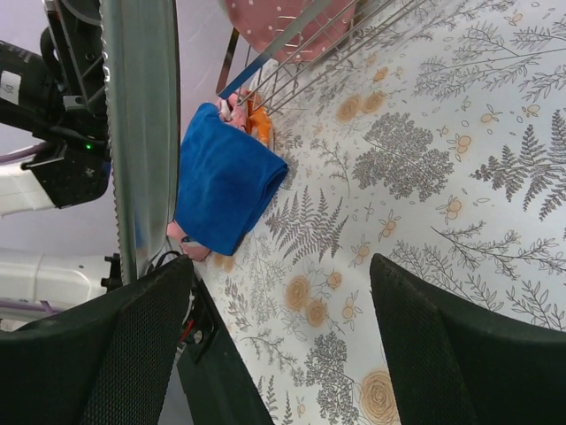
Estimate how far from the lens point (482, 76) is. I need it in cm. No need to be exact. 30 cm.
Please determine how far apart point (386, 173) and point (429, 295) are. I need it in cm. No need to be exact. ~27 cm
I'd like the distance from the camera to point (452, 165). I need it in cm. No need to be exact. Roughly 30 cm.
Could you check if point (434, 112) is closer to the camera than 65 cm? yep
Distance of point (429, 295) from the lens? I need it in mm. Maybe 97 mm.
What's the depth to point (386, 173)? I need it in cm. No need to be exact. Around 35 cm.
